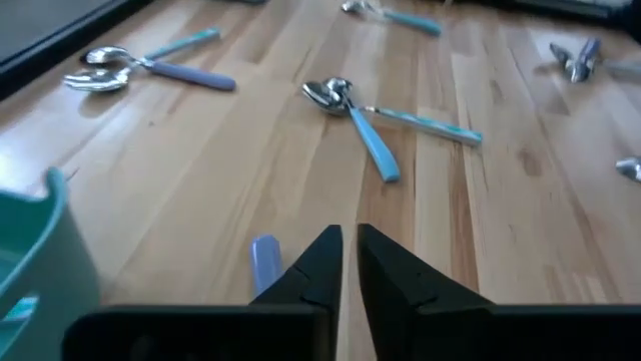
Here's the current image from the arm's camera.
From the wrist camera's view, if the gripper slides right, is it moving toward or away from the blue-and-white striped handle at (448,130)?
toward
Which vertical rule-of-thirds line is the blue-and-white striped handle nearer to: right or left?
right
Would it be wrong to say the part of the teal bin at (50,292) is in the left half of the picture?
no
